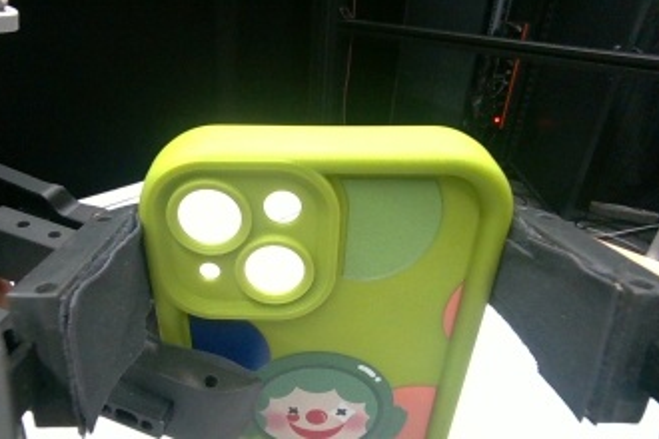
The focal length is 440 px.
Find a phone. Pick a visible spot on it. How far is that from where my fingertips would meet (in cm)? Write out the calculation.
Where the fingertips would meet: pixel (315, 224), depth: about 11.2 cm
Phone: pixel (326, 228), depth: about 8.3 cm
Ahead = object depth - fingertip depth = 8.3 - 11.2 = -2.9 cm
Right of the fingertips: about 0.0 cm
Down from the fingertips: about -0.1 cm
Straight-line distance = sqrt(ahead^2 + right^2 + down^2) = sqrt((-2.9)^2 + 0.0^2 + (-0.1)^2) = 2.9 cm
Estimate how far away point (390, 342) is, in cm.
9.4
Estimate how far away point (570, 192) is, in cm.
153.9
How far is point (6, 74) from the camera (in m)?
0.729
